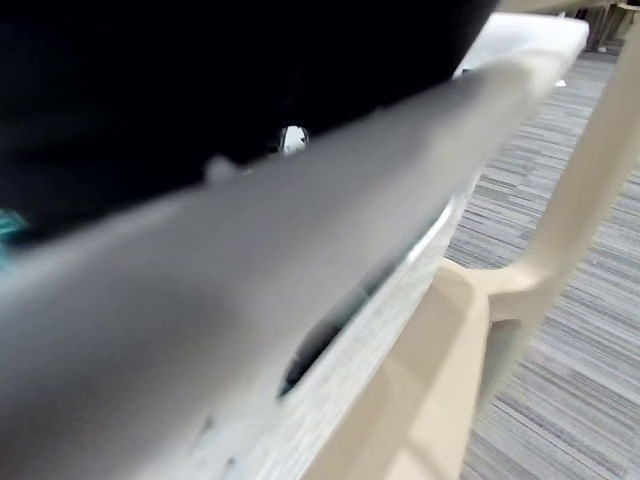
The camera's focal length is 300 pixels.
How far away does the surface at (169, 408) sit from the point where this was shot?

6 cm

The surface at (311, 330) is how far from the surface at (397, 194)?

4 cm

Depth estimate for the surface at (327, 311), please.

6 cm

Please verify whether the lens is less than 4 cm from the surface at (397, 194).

No

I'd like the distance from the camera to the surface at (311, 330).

7 cm

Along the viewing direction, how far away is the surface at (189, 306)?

6 cm

